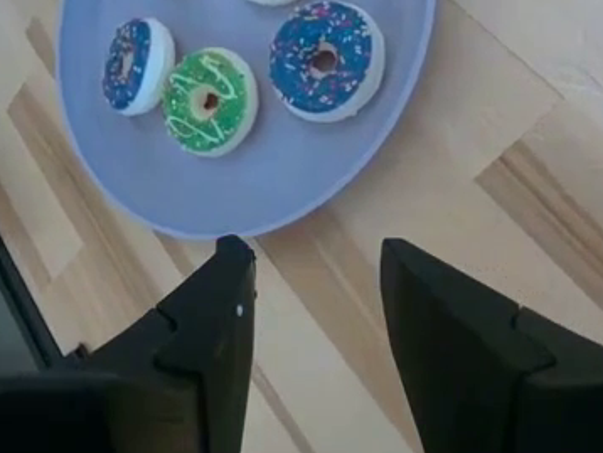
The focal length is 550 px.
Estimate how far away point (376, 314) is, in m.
0.22
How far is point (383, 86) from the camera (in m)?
0.21
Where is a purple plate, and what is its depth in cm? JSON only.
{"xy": [240, 194], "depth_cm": 24.1}
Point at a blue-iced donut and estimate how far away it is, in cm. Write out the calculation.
Location: (325, 71)
Endpoints: (327, 2), (327, 122)
Size in pixels = 122 - 2 = 120 px
Physical size ≈ 4.8 cm
Depth = focal length * physical size / size in pixels = 550 * 4.8 / 120 = 22.0 cm
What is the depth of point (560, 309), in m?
0.19
